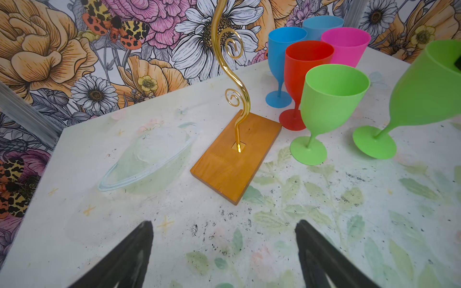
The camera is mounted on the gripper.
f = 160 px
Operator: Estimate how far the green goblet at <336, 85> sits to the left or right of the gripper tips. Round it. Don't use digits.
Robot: right: nineteen centimetres
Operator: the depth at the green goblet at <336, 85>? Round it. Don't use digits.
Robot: twenty-eight centimetres
